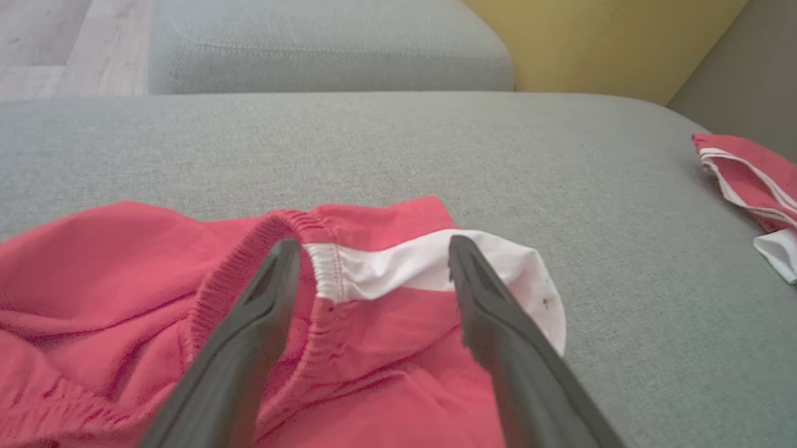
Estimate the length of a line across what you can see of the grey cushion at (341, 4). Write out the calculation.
Actual size: about 52.6 cm
Endpoints: (156, 4), (463, 4)
Size in pixels = 463 - 156 = 307 px
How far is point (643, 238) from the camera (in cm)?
28.0
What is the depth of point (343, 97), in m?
0.363
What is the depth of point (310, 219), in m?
0.139
